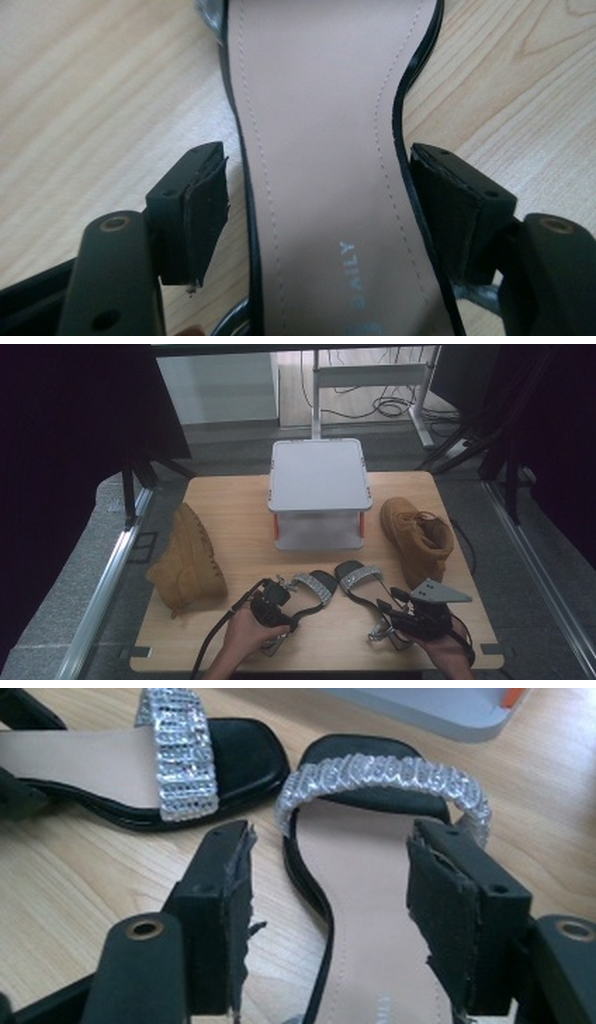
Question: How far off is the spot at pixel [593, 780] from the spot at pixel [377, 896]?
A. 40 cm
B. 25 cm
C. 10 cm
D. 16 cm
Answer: D.

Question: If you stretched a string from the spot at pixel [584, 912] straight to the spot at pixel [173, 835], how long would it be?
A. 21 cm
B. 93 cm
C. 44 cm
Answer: A.

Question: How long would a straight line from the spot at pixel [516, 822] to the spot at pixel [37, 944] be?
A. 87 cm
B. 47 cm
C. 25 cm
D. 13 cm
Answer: C.

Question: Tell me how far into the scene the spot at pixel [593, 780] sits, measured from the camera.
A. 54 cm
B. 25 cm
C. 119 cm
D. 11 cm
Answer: B.

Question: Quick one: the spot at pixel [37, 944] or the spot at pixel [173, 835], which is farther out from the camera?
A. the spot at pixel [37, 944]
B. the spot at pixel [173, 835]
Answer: B.

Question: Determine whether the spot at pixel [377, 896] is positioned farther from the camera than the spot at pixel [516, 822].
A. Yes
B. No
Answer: B.

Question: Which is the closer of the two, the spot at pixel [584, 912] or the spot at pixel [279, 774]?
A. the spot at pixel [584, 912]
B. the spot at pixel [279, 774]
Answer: A.

